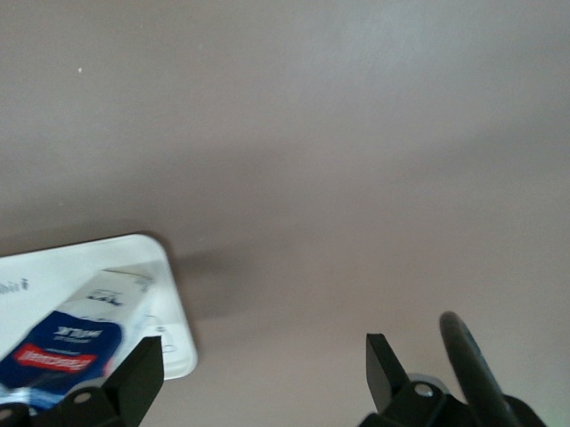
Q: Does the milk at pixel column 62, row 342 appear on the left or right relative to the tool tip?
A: left
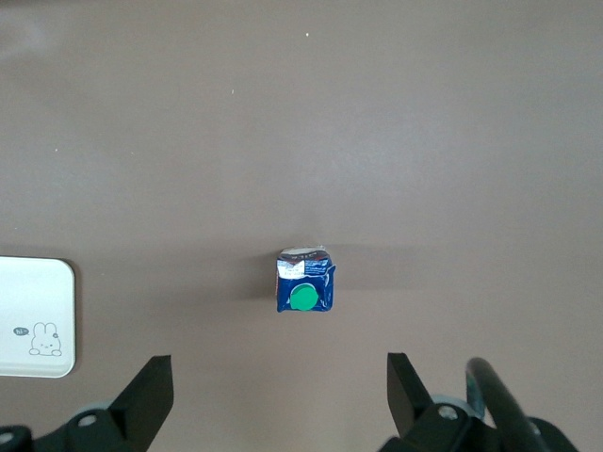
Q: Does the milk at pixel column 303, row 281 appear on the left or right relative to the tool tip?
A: right
